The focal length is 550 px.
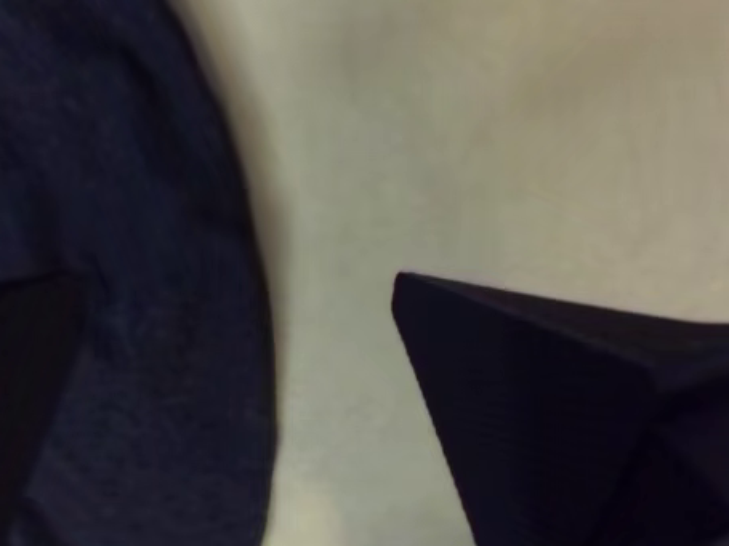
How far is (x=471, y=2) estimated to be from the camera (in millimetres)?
152

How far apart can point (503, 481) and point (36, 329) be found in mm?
80

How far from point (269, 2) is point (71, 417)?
0.561 ft

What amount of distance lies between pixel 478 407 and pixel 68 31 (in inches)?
6.18

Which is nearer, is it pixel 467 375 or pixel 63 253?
pixel 467 375

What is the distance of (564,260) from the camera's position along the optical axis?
18.4 centimetres

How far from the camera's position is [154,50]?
0.481 ft

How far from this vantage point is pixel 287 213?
171mm

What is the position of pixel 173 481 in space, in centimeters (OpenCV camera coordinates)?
(-7.1, 8.8, 20.4)

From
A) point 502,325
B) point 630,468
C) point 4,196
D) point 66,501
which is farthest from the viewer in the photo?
point 66,501

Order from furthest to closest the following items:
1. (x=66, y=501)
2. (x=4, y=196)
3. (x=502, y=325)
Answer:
(x=66, y=501) > (x=4, y=196) > (x=502, y=325)

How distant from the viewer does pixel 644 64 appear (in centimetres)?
16.2

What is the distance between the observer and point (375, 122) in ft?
0.533

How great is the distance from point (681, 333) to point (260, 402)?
0.155 metres

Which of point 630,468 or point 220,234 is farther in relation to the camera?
point 220,234

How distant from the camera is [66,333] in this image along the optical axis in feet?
0.302

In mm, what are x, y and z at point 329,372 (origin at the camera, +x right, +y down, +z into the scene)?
(-11, 35, 191)

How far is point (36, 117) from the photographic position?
151mm

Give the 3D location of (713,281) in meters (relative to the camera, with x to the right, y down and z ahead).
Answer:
(0.145, 0.012, 0.195)

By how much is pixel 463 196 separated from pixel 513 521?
0.367 feet

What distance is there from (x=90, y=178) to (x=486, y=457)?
14.4 cm

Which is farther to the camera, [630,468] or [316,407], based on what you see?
[316,407]

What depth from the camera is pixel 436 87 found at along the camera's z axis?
160 mm
